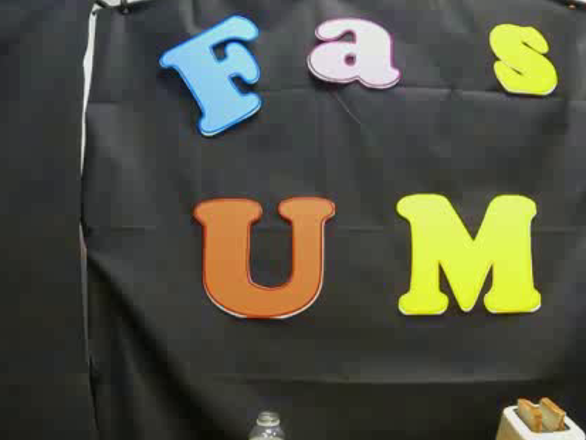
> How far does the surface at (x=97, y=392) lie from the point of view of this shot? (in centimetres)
92.7 centimetres.
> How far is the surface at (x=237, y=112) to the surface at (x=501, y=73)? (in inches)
26.6 inches.
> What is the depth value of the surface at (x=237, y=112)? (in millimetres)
1050 millimetres.
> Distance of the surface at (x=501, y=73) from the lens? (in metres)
1.002 metres.
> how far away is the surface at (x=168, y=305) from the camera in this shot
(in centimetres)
96.8 centimetres.
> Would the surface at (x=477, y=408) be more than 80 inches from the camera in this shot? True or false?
False.
